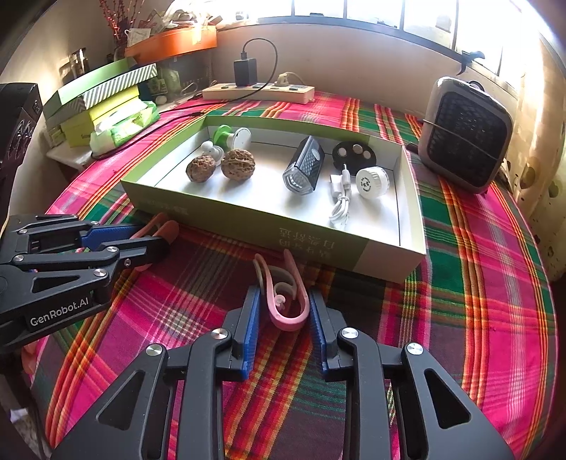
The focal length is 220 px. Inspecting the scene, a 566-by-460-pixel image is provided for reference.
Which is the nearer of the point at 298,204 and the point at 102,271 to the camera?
the point at 102,271

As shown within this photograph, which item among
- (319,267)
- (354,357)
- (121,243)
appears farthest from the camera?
(319,267)

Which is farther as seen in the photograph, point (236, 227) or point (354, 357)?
point (236, 227)

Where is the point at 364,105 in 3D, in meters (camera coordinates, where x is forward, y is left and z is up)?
(0.391, -0.183, 0.289)

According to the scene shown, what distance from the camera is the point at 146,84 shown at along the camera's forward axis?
43.1cm

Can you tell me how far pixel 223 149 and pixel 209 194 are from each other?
2.41 inches

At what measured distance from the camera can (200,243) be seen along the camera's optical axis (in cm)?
15.4

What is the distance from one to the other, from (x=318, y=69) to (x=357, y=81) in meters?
0.102

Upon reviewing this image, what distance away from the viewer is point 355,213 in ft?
0.560

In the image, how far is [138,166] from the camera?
16.4cm

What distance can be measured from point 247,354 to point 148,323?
0.085m

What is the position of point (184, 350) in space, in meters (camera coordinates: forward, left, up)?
(0.072, 0.038, -0.045)

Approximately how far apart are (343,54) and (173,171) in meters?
0.489

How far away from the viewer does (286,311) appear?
115 mm

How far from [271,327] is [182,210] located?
0.334 ft

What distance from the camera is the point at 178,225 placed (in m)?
0.165

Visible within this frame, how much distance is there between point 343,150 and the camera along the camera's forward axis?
7.90 inches

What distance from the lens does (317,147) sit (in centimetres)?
19.7

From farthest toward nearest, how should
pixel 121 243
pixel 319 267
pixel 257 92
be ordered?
pixel 257 92 > pixel 319 267 > pixel 121 243

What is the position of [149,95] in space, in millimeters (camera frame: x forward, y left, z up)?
(453, 388, 419)

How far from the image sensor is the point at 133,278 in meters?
0.133

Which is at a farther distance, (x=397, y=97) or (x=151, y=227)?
(x=397, y=97)

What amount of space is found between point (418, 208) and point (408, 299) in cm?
6.2
